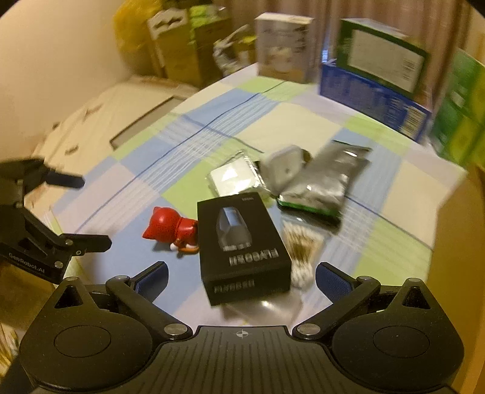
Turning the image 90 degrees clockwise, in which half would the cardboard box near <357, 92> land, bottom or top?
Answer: bottom
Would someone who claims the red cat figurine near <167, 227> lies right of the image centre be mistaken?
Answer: yes
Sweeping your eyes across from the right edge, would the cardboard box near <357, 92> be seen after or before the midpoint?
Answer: before
